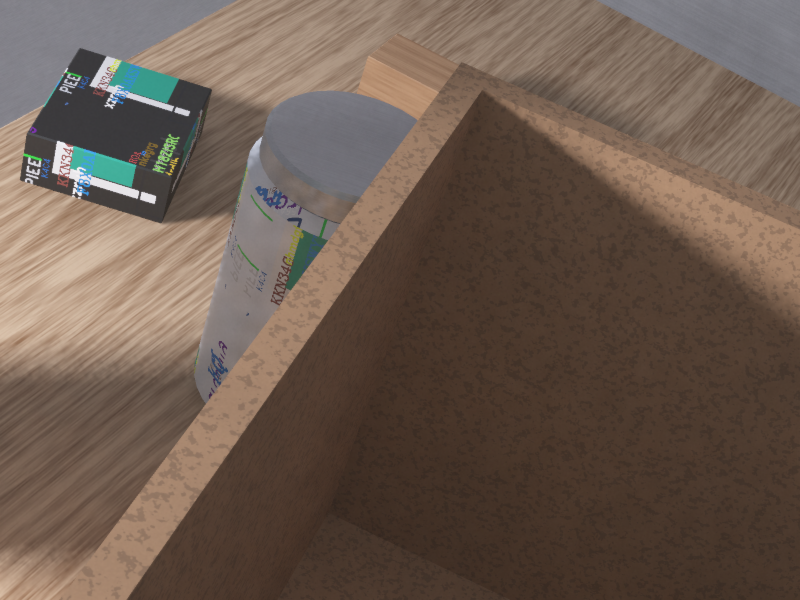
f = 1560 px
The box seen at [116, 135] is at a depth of 31 inches.
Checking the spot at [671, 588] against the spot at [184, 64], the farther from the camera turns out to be the spot at [184, 64].
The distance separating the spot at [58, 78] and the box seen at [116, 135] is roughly 63 inches.
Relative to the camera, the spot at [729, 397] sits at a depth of 22 inches.
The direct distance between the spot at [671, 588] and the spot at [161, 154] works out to 13 inches.
